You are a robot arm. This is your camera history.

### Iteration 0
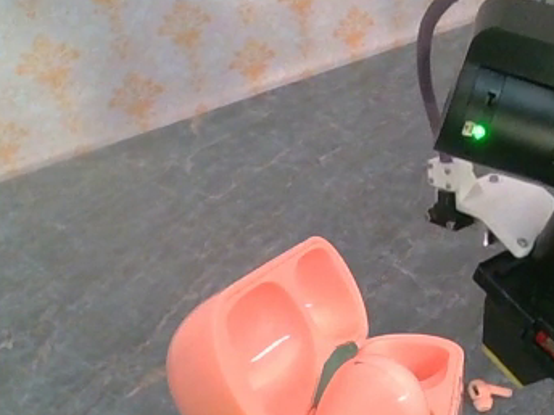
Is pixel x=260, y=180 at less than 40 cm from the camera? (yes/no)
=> no
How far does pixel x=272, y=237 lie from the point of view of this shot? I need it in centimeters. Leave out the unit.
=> 58.4
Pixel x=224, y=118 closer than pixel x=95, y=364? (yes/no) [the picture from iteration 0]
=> no

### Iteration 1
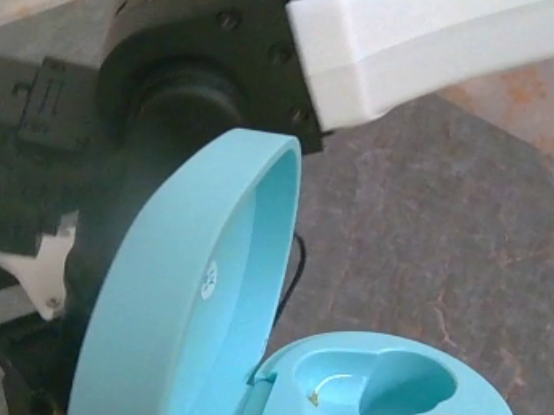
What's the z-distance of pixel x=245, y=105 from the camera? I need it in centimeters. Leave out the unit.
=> 19.8
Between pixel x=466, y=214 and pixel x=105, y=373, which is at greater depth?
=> pixel x=466, y=214
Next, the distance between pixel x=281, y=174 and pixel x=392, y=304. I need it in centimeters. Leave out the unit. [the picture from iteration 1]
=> 44.2
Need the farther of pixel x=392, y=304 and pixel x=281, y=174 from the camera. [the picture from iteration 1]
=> pixel x=392, y=304
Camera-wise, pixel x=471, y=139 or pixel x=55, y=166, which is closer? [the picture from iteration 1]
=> pixel x=55, y=166
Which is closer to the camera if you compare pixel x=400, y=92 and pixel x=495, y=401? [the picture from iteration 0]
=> pixel x=495, y=401
